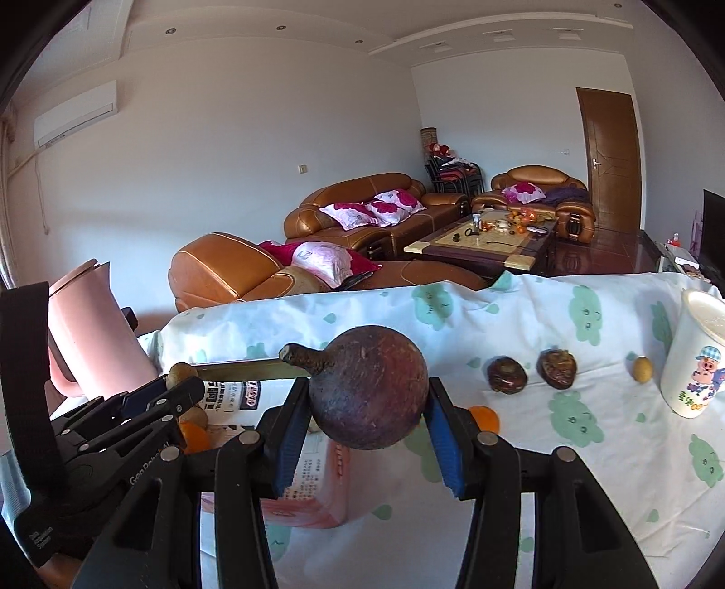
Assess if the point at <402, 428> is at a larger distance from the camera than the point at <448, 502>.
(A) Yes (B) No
B
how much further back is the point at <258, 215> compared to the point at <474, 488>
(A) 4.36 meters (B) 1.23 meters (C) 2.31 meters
C
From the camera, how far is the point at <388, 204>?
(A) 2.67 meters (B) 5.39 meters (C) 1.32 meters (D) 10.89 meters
A
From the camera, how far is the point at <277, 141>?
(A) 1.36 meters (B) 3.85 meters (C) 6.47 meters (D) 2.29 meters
D
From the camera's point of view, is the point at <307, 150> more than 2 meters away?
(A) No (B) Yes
B
